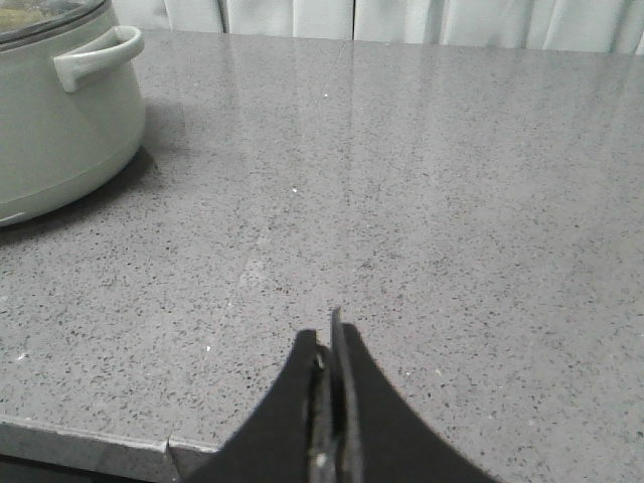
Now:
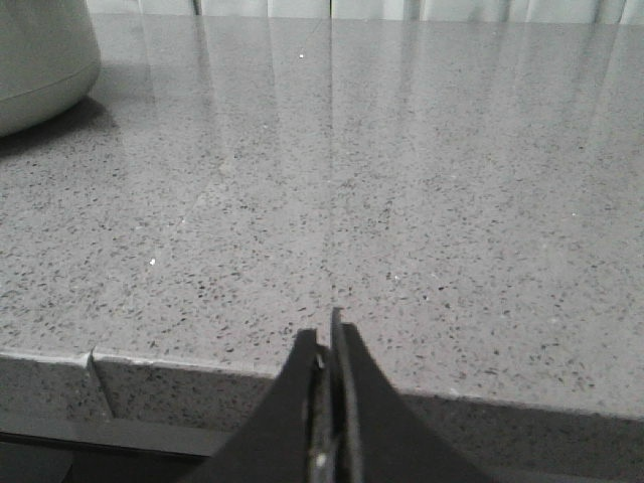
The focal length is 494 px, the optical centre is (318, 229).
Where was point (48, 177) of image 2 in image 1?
[111, 249]
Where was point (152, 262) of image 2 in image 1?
[207, 349]
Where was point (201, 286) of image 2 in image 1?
[248, 376]
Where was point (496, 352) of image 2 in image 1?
[482, 453]
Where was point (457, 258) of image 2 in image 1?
[457, 353]
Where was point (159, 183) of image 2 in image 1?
[206, 259]
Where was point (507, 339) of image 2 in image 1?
[492, 440]
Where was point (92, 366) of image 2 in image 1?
[169, 452]
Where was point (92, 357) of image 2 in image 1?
[168, 444]
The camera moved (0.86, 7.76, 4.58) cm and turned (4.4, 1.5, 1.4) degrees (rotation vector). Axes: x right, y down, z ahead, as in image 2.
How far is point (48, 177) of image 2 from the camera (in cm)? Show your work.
In image 1: (111, 249)
Lens distortion: small
With the camera's turn undone = (111, 249) rotated by (-4.4, -1.5, -1.4) degrees = (95, 293)
Disparity in y = 293 - 177 = 116 px
Pixels from centre = 293 - 229 = 64 px
Depth = (focal length * move down - pixels from centre * move ahead) / disparity = (494 * 7.76 - 64 * 4.58) / 116 = (3833.44 - 293.12) / 116 = 3540.32 / 116 = 30.5 cm
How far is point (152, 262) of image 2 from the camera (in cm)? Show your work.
In image 1: (207, 349)
Lens distortion: small
With the camera's turn undone = (207, 349) rotated by (-4.4, -1.5, -1.4) degrees = (194, 394)
Disparity in y = 394 - 262 = 132 px
Pixels from centre = 394 - 229 = 165 px
Depth = (focal length * move down - pixels from centre * move ahead) / disparity = (494 * 7.76 - 165 * 4.58) / 132 = (3833.44 - 755.7) / 132 = 3077.74 / 132 = 23.3 cm
